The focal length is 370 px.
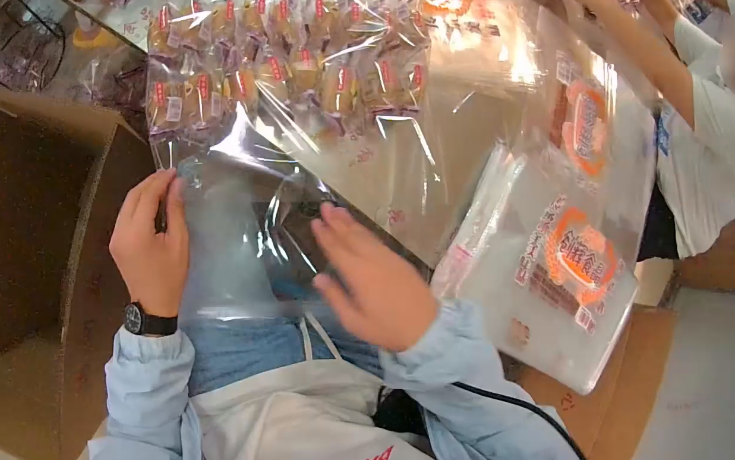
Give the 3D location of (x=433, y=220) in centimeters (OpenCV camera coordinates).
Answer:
(8.6, -1.2, 47.6)

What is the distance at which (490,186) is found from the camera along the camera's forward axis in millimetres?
475

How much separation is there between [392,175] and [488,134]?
0.559 feet

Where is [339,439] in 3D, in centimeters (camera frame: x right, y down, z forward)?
(-2.5, 22.8, 35.2)

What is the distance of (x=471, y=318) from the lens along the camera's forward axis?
1.099ft

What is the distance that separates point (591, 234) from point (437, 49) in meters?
0.374

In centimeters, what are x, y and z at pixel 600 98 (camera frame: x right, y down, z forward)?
(47.9, -26.3, 59.5)

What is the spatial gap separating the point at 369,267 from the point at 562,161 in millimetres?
429

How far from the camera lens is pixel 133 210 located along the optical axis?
28.8 centimetres

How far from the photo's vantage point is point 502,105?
1.676 ft

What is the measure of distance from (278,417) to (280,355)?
90 mm

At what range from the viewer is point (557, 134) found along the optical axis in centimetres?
55.2

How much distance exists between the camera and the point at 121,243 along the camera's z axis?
0.288m

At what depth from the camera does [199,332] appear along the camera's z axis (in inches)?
16.31

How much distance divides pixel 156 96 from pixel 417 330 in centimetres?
34.9

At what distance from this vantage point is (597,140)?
23.11 inches

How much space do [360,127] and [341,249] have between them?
17.6cm

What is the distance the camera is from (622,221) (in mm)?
616
